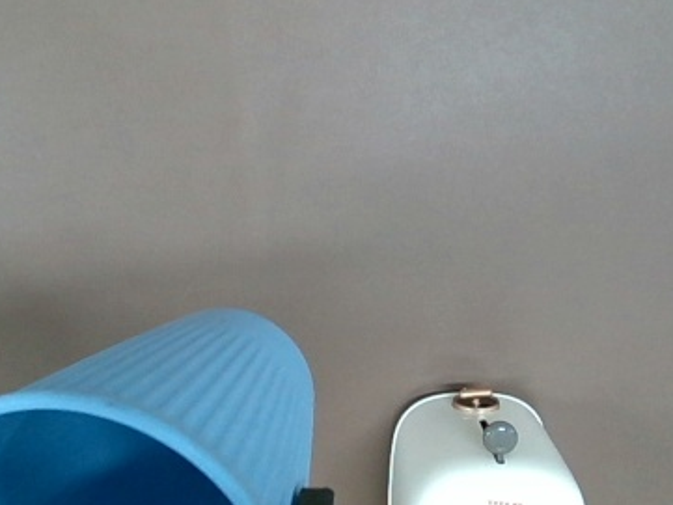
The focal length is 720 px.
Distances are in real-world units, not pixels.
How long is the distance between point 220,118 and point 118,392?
506 millimetres

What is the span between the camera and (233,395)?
0.151m

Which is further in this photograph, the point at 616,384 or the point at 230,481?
the point at 616,384

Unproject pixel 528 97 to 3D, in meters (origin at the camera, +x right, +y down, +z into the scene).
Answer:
(0.160, -0.129, 0.601)

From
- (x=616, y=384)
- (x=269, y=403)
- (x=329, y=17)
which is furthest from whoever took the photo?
(x=616, y=384)

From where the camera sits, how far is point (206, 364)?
0.160 meters

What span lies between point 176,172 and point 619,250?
387 mm

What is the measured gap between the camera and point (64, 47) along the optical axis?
610mm

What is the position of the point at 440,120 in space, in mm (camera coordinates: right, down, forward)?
(87, -111, 607)

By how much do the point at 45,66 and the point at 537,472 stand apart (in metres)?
0.511

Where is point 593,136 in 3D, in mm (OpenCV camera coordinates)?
(215, -97, 603)

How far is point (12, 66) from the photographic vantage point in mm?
614

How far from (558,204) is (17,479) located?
525 millimetres

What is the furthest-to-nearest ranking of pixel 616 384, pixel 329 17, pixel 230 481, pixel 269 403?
pixel 616 384, pixel 329 17, pixel 269 403, pixel 230 481

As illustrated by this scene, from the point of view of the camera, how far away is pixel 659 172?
606 mm

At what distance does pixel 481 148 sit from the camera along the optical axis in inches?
23.98

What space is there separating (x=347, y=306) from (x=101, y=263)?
0.221 metres

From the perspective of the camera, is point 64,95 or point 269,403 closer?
point 269,403

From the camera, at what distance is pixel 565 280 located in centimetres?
62.4

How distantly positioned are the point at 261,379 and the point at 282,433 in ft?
0.054

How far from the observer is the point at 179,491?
20.9 cm

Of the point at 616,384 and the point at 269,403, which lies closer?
the point at 269,403

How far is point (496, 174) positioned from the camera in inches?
24.09
